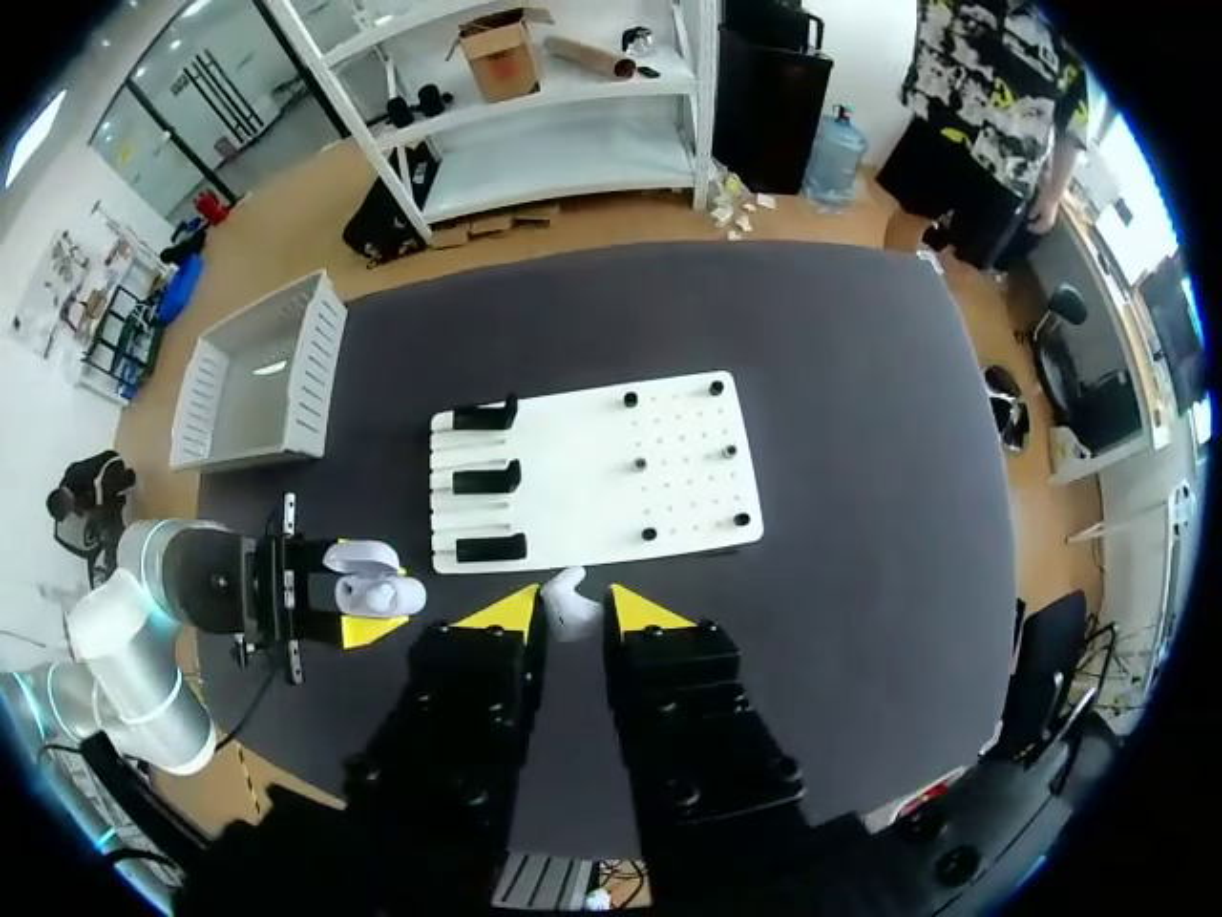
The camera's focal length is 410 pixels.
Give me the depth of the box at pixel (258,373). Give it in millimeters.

470

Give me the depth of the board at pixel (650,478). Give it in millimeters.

346

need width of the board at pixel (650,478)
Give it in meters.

0.159

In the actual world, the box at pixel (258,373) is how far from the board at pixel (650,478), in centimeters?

59.8

